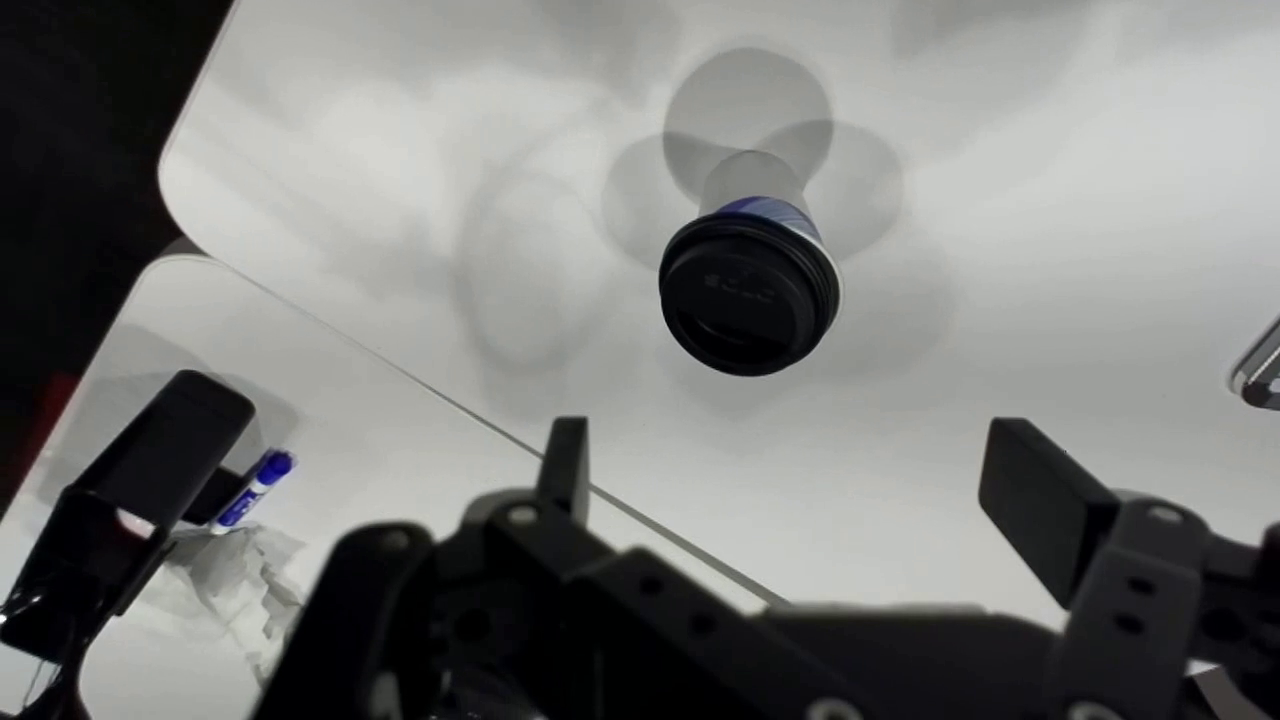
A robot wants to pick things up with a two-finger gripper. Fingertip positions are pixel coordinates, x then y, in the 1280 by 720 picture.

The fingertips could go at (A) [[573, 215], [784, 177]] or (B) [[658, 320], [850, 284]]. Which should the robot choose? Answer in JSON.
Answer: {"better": "B", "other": "slips"}

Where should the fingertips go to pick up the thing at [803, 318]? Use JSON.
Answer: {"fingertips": [[646, 285], [850, 263]]}

